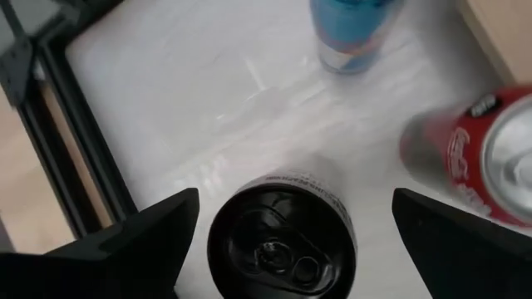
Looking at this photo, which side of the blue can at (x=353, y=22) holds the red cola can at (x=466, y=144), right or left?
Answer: Right
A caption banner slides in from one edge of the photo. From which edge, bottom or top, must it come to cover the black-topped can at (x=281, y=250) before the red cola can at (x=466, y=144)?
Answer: Bottom
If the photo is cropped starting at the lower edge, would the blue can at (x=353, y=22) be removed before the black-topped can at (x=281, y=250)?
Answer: No
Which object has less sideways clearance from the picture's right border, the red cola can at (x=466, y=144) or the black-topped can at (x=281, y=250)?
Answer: The red cola can
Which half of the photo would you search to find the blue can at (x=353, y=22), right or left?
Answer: Right
